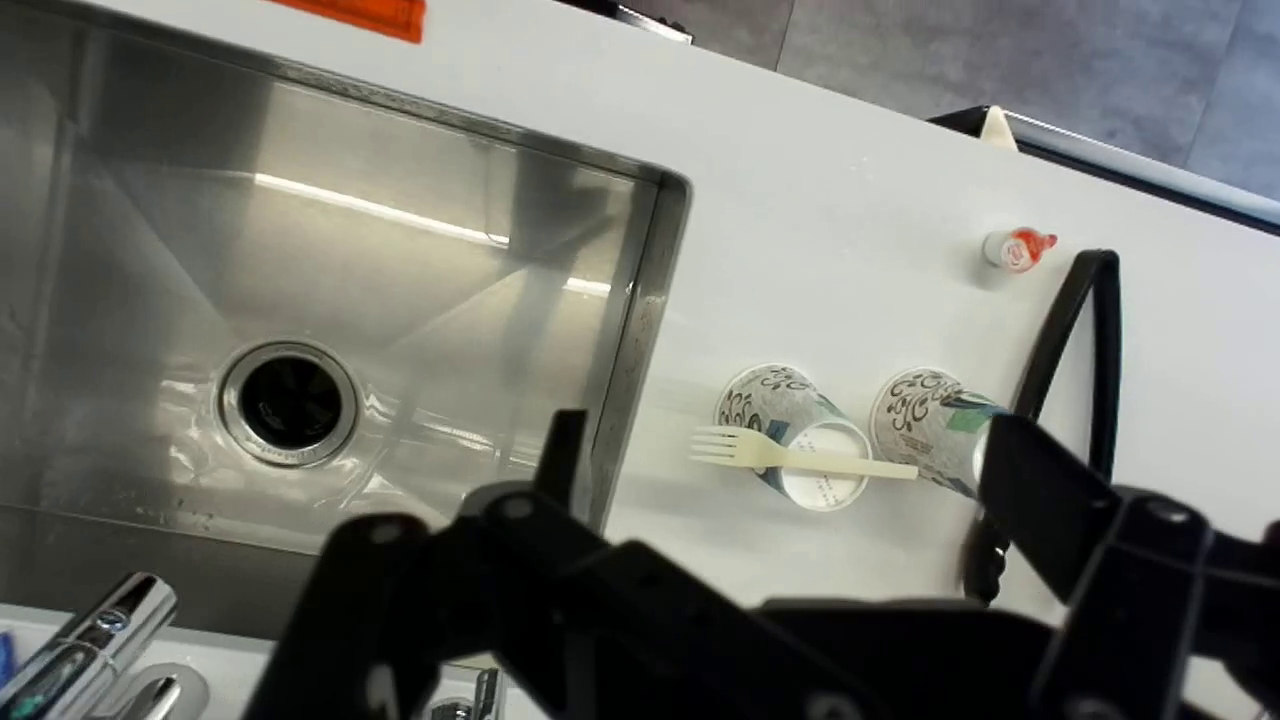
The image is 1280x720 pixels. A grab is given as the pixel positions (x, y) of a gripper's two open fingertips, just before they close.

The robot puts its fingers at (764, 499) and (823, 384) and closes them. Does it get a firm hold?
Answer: Yes

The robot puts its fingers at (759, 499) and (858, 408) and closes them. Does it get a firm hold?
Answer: Yes

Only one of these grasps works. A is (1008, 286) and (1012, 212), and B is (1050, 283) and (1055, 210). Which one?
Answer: A

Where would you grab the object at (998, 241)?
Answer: [[1005, 283], [1012, 216]]

